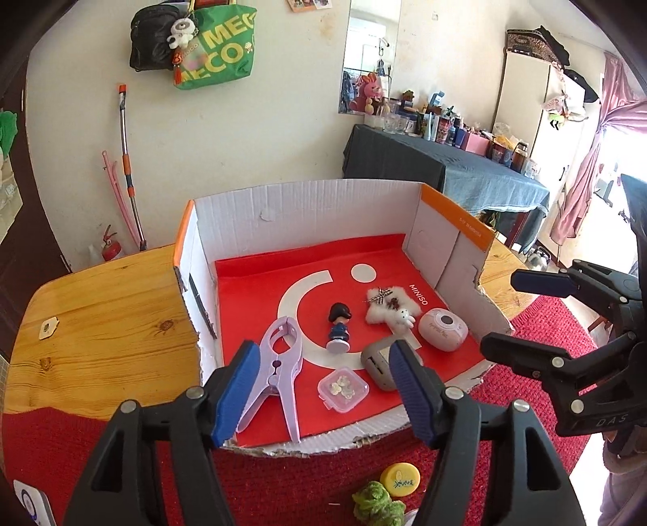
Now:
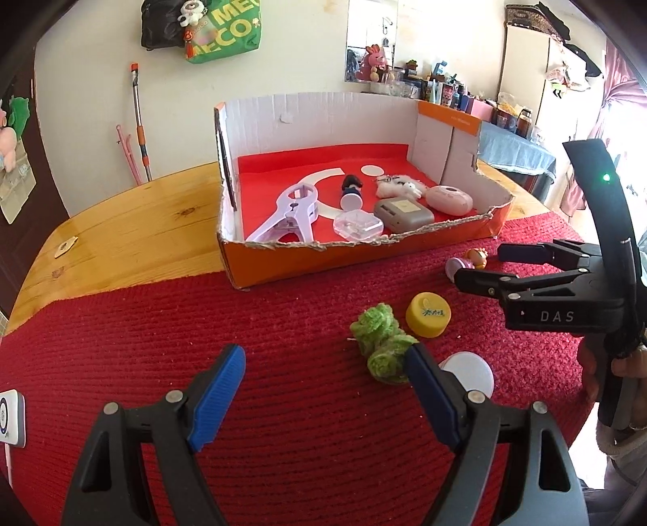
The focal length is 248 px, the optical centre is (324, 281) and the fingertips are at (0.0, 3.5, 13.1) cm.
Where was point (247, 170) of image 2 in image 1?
[225, 274]
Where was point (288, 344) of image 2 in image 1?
[280, 506]
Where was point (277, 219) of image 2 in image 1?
[261, 388]
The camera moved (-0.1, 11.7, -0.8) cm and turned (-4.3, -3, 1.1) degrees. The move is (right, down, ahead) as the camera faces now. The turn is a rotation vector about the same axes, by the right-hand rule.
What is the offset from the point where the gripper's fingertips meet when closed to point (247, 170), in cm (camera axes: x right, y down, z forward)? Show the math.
In image 1: (225, 274)
Lens distortion: too large to triangulate
Depth by eye ≈ 29.1 cm
Right of the camera ≈ -10.1 cm
Down from the camera ≈ -14.5 cm
From the fingertips = (right, down, depth) - fingertips = (-10.1, -14.5, 29.1) - (0.0, 3.5, 13.1) = (-10.1, -18.0, 16.0) cm
Between the fingers? no
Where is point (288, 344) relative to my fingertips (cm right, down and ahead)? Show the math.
In image 1: (280, 506)
Lens distortion: too large to triangulate
Depth by eye ≈ 14.4 cm
Right of the camera = (x - centre x) · depth / focal length = (288 - 324) · 14.4 / 248 = -2.1 cm
Down from the camera = (y - centre y) · depth / focal length = (344 - 281) · 14.4 / 248 = 3.7 cm
From the fingertips = (right, down, depth) - fingertips = (-2.1, 3.7, 14.4) - (0.0, 3.5, 13.1) = (-2.1, 0.2, 1.3) cm
Between the fingers? maybe
